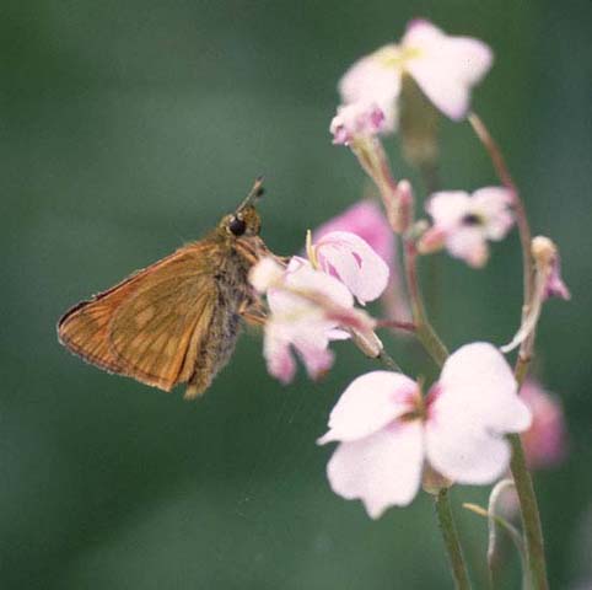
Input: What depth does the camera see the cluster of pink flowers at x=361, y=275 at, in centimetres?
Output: 21.2 cm.
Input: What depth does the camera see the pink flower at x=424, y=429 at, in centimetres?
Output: 19.5 cm.
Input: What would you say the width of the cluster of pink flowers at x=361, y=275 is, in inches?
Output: I'd put it at 1.0 in.
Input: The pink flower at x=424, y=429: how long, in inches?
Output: Estimated 0.7 in.
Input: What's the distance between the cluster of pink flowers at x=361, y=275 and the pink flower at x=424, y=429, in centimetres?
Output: Somewhere around 2.3 cm.
